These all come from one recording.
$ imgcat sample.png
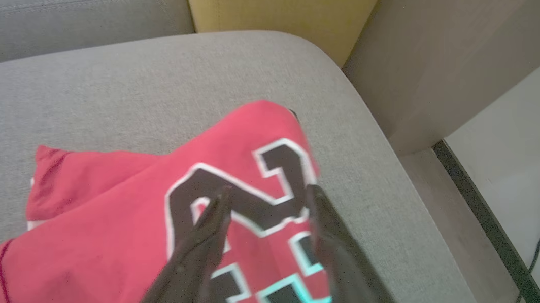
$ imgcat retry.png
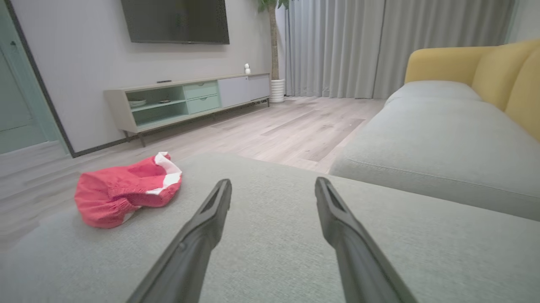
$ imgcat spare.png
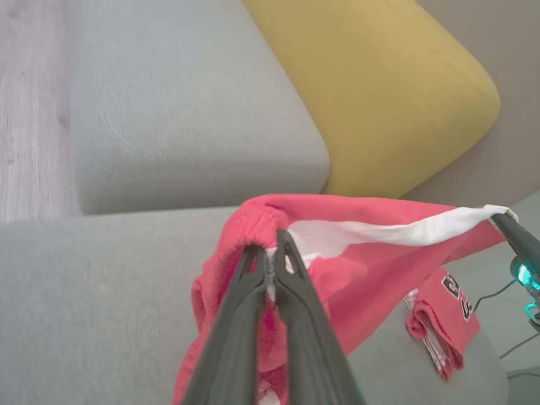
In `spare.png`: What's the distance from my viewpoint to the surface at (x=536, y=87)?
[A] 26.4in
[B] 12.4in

A

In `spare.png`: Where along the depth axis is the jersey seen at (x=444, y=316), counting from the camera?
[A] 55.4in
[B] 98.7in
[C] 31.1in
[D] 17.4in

D

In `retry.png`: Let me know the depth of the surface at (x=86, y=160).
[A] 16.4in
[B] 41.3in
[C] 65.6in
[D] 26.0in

C

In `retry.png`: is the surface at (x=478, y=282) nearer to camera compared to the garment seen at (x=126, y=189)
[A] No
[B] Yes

B

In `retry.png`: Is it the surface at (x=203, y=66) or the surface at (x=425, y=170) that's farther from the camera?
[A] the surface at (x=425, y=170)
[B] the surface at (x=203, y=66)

B

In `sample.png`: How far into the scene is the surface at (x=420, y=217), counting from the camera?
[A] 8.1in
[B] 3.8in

A

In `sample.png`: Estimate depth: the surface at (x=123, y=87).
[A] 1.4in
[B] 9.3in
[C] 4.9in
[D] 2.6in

B

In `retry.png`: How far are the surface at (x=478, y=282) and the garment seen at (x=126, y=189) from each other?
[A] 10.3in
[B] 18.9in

B

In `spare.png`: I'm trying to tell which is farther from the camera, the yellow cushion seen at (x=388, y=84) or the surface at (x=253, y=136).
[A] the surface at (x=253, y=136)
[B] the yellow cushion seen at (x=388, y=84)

B

